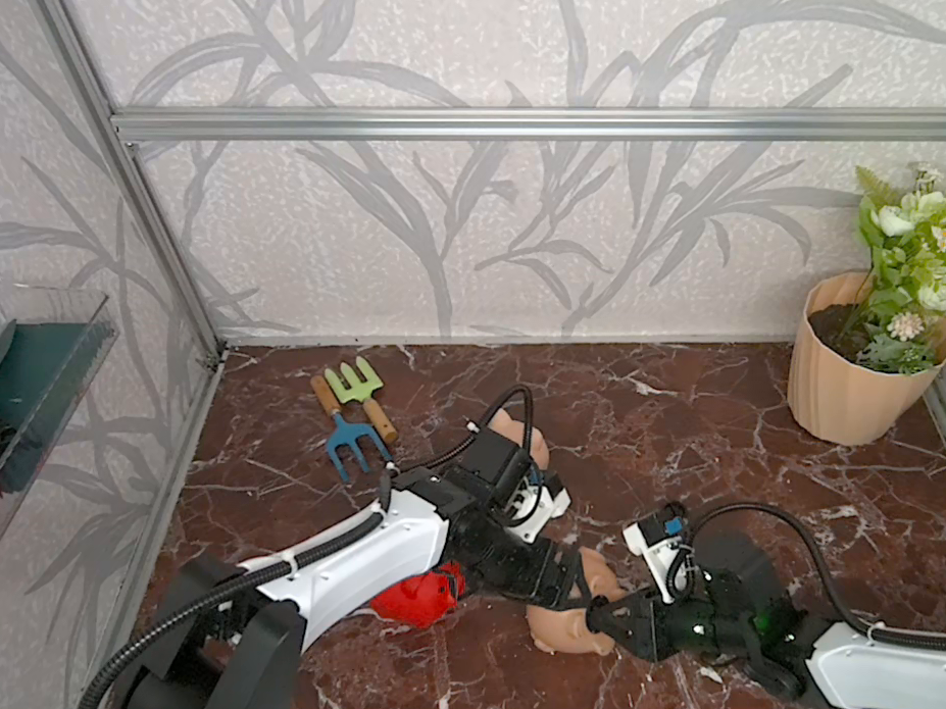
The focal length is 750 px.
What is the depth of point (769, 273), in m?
1.178
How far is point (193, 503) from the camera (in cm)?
104.1
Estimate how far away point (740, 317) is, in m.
1.250
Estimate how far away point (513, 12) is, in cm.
87.7
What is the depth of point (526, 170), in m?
1.035
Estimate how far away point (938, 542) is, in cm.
100.0
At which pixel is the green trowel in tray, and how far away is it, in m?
(33, 373), 0.769 m
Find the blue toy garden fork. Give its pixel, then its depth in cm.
(342, 434), 110.0 cm
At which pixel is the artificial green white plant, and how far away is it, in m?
(932, 262), 0.889 m
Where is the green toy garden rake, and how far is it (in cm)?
(363, 390), 115.5 cm
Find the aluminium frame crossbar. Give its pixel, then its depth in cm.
(138, 128), 94.9 cm
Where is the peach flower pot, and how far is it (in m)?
(836, 396), 1.004 m
